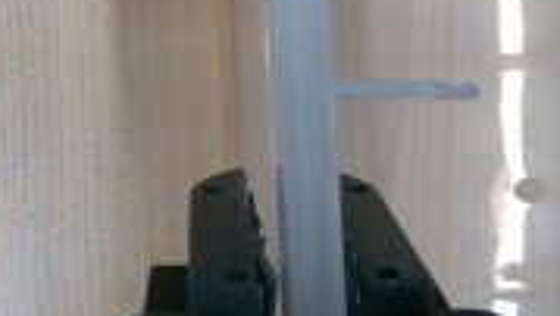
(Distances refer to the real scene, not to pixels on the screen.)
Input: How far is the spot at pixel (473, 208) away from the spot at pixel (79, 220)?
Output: 9.7 cm
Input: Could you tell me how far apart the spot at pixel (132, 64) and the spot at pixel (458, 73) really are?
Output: 7.9 cm
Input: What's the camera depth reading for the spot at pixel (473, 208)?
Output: 17.3 cm
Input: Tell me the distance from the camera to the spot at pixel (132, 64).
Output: 16.0 cm
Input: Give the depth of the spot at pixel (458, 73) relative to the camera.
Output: 17.1 cm
